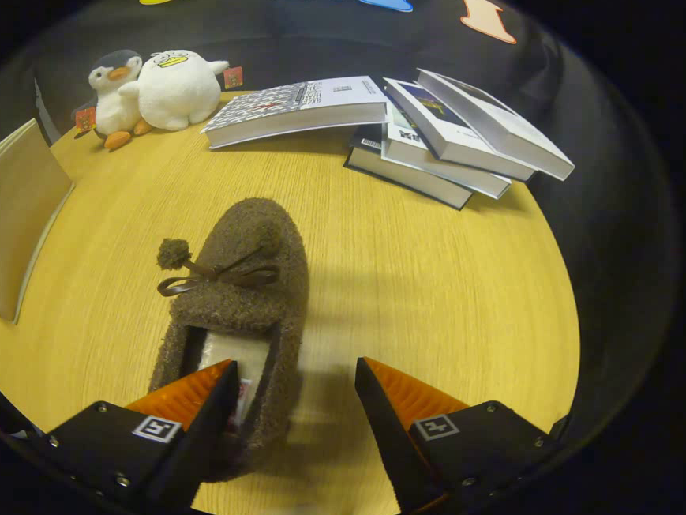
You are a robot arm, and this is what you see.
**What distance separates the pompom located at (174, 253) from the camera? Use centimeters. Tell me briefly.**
10.6 cm or so.

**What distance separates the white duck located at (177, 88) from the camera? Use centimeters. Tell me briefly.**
25.3 cm or so.

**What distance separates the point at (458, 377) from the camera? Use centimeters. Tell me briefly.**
19.3 cm or so.

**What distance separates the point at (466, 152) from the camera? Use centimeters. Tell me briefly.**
23.4 cm or so.

